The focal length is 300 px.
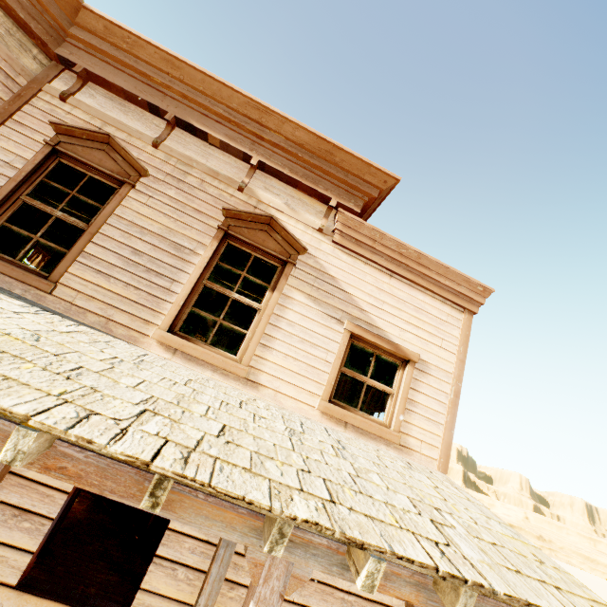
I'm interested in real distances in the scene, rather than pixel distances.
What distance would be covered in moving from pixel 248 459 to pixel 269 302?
8.32 feet

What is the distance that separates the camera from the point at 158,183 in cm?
446

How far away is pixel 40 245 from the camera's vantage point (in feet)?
31.9

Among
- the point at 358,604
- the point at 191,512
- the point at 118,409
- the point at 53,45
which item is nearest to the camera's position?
the point at 191,512

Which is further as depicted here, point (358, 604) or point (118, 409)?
point (358, 604)

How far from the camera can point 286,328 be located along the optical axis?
4.32 m

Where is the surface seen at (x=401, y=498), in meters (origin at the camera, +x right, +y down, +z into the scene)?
(0.84, 1.67, 2.59)

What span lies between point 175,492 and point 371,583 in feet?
4.01

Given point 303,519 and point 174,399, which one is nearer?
point 303,519

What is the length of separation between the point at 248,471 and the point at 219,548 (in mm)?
2138

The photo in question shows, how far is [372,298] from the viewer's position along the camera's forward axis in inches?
190

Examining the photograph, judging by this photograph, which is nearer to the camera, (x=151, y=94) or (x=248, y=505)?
(x=248, y=505)

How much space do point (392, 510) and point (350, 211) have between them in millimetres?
4166

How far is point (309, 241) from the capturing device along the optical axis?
484cm

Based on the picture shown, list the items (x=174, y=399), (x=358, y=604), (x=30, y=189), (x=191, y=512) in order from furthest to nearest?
1. (x=30, y=189)
2. (x=358, y=604)
3. (x=174, y=399)
4. (x=191, y=512)

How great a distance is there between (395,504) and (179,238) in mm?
3999

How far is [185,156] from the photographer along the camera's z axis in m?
4.68

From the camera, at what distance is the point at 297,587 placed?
5.98 ft

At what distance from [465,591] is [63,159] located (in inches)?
245

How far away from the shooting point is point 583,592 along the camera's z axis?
233cm

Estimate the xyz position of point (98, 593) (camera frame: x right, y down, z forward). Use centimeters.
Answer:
(-326, 460, 482)

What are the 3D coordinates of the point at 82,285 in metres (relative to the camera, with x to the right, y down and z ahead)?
(-2.76, -0.23, 3.79)

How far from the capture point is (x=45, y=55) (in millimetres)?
4496
